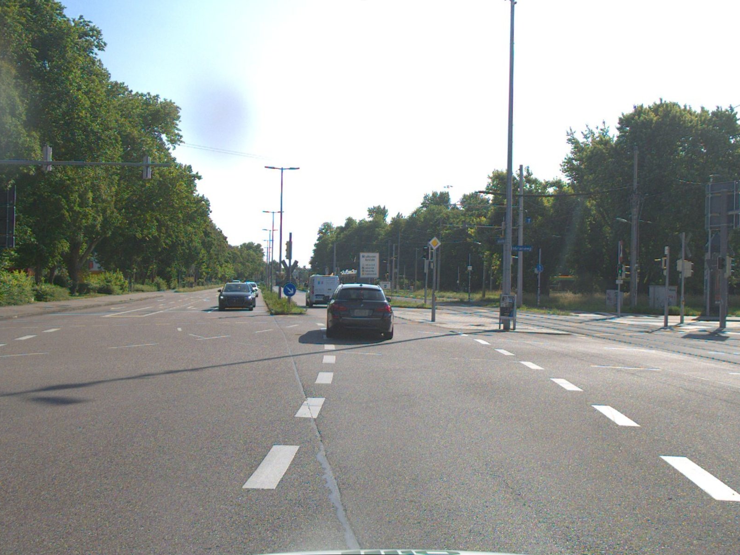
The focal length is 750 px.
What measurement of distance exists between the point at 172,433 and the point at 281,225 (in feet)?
140

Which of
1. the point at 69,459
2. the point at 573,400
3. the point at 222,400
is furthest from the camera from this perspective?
the point at 573,400

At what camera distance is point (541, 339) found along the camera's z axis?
24.3 meters

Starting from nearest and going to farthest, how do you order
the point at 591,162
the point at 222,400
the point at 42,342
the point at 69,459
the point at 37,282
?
the point at 69,459 → the point at 222,400 → the point at 42,342 → the point at 37,282 → the point at 591,162

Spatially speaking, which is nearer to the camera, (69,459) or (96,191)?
(69,459)

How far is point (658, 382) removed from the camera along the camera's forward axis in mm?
13203

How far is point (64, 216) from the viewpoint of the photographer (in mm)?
48060

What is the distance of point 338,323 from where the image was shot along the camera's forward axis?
1954cm

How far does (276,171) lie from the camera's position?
49525mm

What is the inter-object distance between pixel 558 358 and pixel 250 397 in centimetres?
917

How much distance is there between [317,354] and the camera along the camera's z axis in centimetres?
1650

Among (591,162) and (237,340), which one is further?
(591,162)

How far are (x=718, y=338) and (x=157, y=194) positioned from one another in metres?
57.3

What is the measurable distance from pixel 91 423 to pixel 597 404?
6.50 meters

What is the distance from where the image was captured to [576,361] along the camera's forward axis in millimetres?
16667

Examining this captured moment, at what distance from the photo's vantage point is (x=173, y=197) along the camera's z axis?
68.9 m

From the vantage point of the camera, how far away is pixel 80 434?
7.57 m

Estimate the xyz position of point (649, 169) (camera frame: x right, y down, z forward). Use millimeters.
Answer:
(25986, -9515, 69676)

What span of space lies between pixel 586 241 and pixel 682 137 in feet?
42.2

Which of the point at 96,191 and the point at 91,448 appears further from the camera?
the point at 96,191

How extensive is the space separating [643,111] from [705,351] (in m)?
58.5

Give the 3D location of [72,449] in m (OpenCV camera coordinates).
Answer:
(-2.74, 1.51, 6.85)

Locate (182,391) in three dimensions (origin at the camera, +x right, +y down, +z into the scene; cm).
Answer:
(-266, 155, 1058)
